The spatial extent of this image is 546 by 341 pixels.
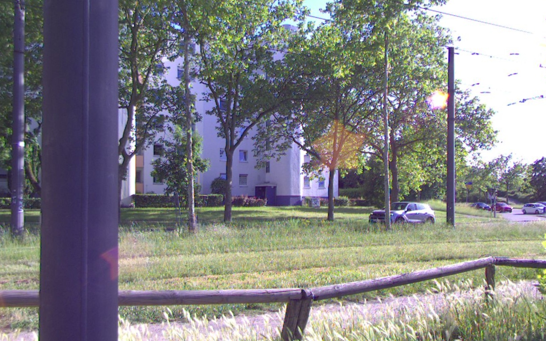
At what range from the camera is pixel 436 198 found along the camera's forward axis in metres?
63.9

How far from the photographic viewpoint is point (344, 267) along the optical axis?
8468mm

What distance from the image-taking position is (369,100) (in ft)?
103

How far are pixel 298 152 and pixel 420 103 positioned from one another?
23.8 m

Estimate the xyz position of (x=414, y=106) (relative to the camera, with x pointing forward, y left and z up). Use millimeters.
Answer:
(30251, -9354, 4059)

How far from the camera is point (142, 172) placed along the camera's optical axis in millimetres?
45542

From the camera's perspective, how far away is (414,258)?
9739 mm

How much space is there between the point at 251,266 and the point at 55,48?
284 inches

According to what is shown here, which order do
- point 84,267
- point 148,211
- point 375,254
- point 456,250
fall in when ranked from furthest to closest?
point 148,211, point 456,250, point 375,254, point 84,267

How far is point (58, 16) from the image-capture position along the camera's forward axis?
1802mm

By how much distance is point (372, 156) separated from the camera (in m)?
42.8

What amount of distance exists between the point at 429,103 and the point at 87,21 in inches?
1197

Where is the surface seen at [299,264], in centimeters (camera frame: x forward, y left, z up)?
(891, -53, -182)

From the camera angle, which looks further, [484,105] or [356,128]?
[356,128]

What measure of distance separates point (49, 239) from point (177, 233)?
3.78m

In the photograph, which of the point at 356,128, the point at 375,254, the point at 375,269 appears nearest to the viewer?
the point at 375,269

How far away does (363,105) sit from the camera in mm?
30727

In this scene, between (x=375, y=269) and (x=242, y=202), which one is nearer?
(x=375, y=269)

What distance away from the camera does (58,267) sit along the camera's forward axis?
7.48 meters

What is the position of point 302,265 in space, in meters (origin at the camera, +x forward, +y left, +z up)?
(8.65, -0.57, -1.78)

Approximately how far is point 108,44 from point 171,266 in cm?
662

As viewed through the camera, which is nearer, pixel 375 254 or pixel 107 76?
pixel 107 76

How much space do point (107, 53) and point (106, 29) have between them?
0.33 feet
